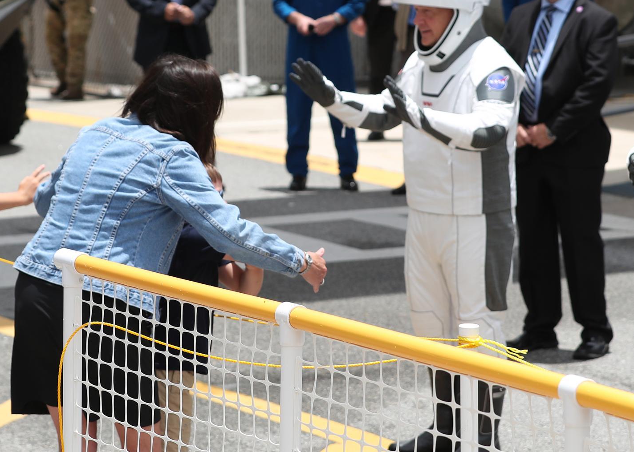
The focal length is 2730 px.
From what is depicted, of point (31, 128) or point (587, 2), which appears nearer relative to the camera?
point (587, 2)

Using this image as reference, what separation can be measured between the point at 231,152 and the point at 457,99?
15.8 m

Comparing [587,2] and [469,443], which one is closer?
[469,443]

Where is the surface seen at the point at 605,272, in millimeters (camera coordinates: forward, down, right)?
(17157, 293, 1819)

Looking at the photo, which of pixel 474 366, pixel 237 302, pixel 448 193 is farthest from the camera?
pixel 448 193

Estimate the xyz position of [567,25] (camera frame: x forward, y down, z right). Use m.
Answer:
(13.51, -1.00, 1.24)

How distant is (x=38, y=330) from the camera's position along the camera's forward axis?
7807 mm

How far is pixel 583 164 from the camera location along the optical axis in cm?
1380

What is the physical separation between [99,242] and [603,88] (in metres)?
6.32

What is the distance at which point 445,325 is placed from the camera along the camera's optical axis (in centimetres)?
1102

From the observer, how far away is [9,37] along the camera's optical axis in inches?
1024

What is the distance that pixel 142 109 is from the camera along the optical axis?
796cm

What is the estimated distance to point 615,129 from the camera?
1098 inches

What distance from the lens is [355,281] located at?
1692cm

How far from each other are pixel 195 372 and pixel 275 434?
4.53 m

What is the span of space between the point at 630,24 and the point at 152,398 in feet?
87.4

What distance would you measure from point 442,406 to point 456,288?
1393 mm

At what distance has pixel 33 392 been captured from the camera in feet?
25.9

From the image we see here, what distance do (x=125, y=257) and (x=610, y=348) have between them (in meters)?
6.96

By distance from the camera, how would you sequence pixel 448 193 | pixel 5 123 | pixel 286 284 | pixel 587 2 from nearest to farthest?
pixel 448 193 → pixel 587 2 → pixel 286 284 → pixel 5 123

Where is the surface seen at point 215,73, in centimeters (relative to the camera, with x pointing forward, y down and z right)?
(807, -45, -30)

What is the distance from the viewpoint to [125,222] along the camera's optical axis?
759cm

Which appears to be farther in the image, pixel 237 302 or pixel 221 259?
pixel 221 259
